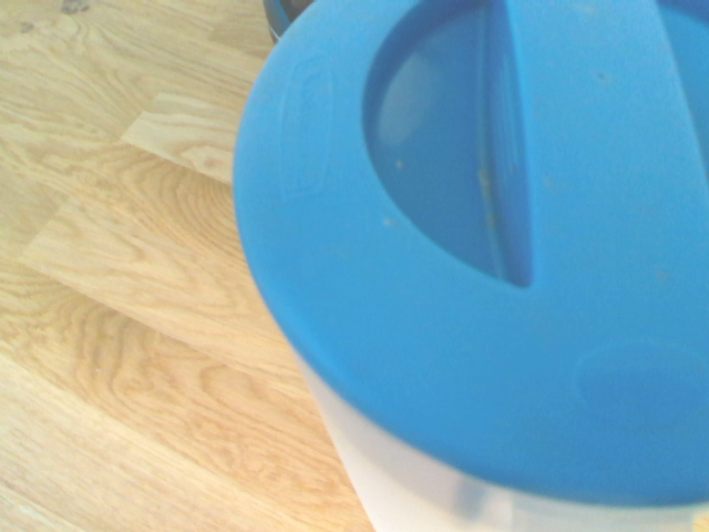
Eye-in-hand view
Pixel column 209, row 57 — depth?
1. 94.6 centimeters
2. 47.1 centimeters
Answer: 2
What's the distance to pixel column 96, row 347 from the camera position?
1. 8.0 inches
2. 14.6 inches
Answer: 2
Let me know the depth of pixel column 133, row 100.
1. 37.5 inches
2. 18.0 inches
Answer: 2
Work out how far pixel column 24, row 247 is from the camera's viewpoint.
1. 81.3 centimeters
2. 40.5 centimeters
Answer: 2
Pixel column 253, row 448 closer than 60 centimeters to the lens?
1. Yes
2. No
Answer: 1
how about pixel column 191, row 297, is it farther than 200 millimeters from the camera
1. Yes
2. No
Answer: 1
